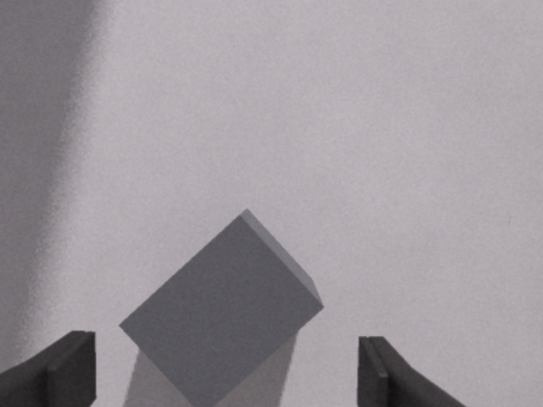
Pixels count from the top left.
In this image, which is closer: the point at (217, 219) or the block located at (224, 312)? The block located at (224, 312).
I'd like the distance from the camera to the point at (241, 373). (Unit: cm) 16.1 cm.
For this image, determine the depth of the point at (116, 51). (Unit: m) 0.208 m.
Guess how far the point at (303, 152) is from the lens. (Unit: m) 0.209 m.
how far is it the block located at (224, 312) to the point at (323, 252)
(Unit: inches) 2.5 in.
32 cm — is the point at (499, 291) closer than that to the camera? Yes.
